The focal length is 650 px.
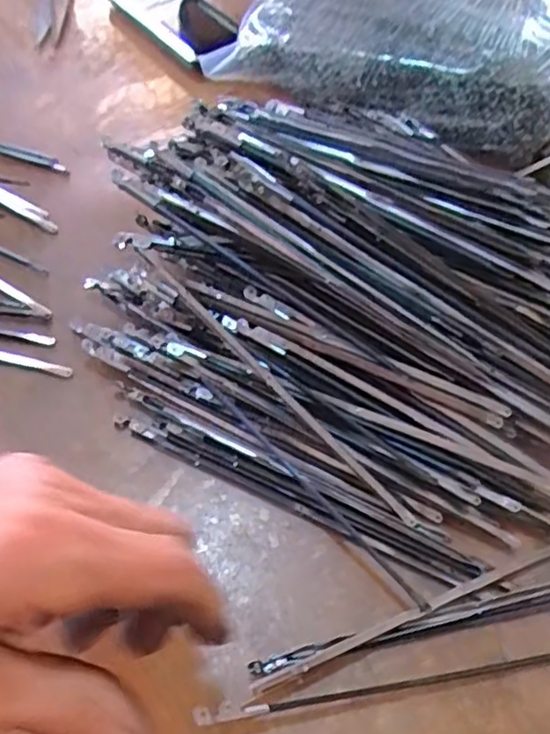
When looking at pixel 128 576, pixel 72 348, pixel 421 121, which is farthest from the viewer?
pixel 421 121

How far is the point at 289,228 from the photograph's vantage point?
1.028 feet

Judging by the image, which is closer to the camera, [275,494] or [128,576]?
[128,576]

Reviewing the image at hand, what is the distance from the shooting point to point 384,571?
285 millimetres

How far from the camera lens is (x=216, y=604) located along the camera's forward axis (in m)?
0.201

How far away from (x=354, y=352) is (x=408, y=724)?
0.161 m

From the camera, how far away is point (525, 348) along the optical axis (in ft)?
0.996

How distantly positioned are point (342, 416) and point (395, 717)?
0.424 feet

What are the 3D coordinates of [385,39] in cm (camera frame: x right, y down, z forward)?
(7.2, -21.2, 43.7)

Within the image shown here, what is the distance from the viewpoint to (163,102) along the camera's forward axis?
511 mm

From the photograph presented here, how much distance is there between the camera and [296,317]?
1.061ft

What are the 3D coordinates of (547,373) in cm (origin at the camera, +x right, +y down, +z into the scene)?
(12.4, 0.3, 30.1)

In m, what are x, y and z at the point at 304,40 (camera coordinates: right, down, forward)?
(0.019, -0.207, 0.429)

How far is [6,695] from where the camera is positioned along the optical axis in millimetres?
166

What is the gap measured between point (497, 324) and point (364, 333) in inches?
2.38

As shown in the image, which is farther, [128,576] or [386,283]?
[386,283]

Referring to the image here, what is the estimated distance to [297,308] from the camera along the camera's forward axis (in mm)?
325

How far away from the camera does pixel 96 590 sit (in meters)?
0.169

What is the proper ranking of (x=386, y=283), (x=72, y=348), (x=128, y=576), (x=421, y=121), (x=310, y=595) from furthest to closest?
(x=421, y=121)
(x=72, y=348)
(x=386, y=283)
(x=310, y=595)
(x=128, y=576)

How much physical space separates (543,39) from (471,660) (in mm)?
367

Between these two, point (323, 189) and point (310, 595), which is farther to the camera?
point (323, 189)

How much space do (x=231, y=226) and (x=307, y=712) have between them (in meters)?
0.218

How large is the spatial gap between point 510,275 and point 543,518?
0.370ft
